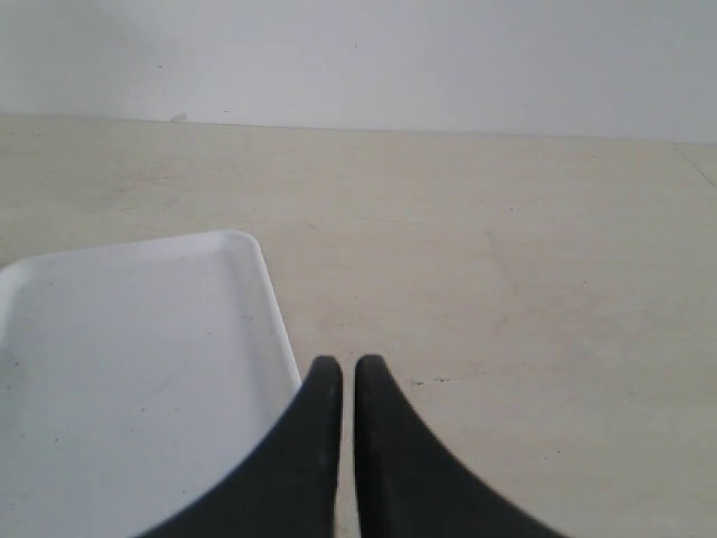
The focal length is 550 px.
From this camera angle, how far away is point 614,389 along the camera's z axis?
0.354 meters

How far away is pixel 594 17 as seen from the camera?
598 mm

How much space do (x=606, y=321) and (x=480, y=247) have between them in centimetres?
11.8

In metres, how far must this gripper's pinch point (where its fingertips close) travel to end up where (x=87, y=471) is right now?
0.240

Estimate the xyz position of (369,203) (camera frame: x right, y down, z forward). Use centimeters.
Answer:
(1.3, -4.2, 53.6)

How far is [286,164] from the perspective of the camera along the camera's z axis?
1.965 feet

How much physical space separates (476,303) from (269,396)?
0.172m

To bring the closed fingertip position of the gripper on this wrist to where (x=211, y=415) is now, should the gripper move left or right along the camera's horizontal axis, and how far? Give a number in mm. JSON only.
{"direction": "left", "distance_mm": 85}

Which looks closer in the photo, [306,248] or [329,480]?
[329,480]

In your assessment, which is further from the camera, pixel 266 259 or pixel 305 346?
pixel 266 259

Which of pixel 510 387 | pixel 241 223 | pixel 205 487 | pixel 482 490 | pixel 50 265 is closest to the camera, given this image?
pixel 482 490

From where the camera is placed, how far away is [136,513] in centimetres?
27.7

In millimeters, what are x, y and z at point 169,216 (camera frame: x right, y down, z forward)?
(-168, -27, 500)

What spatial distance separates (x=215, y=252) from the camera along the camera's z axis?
459 millimetres

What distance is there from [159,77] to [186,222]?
0.792ft

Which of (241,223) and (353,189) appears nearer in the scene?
(241,223)

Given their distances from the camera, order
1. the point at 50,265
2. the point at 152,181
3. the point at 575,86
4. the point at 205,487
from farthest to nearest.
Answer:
1. the point at 575,86
2. the point at 152,181
3. the point at 50,265
4. the point at 205,487

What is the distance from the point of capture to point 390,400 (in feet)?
0.314

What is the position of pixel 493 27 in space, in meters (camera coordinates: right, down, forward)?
(0.149, -0.239, 0.605)

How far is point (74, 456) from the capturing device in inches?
11.84

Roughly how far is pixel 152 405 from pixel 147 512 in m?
0.068

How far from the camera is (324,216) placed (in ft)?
1.677

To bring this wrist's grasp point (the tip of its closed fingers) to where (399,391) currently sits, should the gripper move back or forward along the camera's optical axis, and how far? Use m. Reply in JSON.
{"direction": "back", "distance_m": 0.023}

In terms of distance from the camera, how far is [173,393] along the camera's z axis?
33.8 cm

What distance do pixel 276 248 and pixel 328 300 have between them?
8.1cm

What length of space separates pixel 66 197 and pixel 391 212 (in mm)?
305

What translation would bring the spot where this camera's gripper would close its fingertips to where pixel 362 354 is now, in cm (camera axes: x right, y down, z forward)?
(0.5, 4.0, 25.0)
